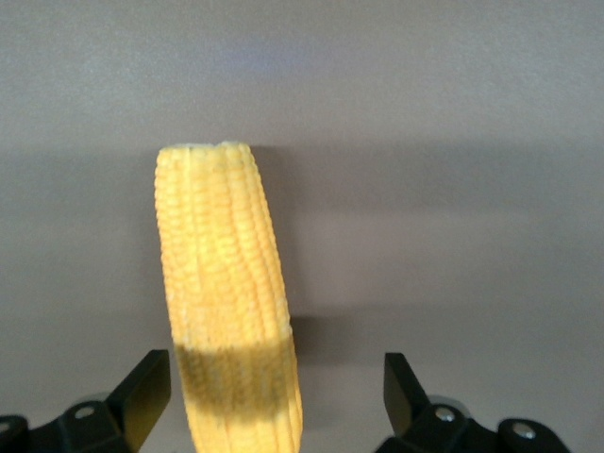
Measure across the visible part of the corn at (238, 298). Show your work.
Physical size ≈ 4.5 cm
Opposite edges: (168, 309), (285, 292)
Size in the image = √((285 - 168)² + (309 - 292)²) = 118 px
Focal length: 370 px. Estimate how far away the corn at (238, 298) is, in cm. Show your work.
Distance = focal length × physical size / size in the image = 370 × 4.5 / 118 = 14.1 cm
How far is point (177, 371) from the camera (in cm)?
19.0
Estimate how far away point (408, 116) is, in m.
0.157
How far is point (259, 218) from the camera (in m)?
0.137
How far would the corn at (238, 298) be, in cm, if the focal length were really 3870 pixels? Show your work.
Distance = focal length × physical size / size in the image = 3870 × 4.5 / 118 = 147.6 cm
